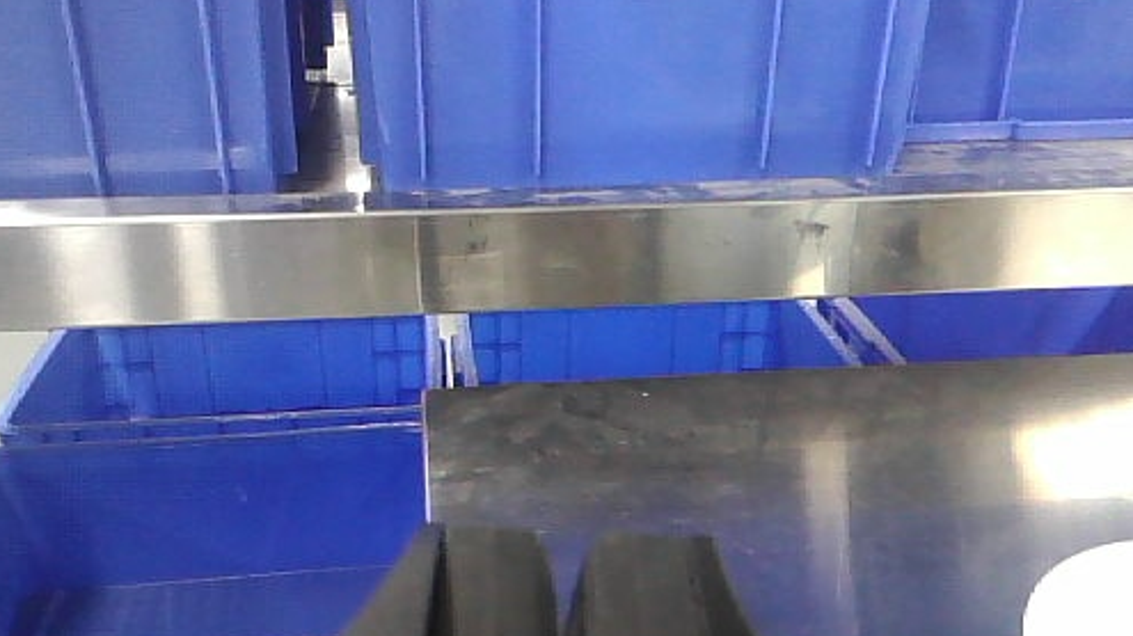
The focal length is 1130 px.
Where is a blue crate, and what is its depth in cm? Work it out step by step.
Pixel: (561, 30)
Edge pixels: (351, 25), (923, 25)
Apparent size = 923 - 351 = 572 px
True size ≈ 31.9 cm
Distance = focal length * true size / apparent size = 1130 * 31.9 / 572 = 63.0 cm
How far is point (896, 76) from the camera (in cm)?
65.0
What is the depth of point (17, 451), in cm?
105.9
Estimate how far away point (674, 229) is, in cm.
59.8
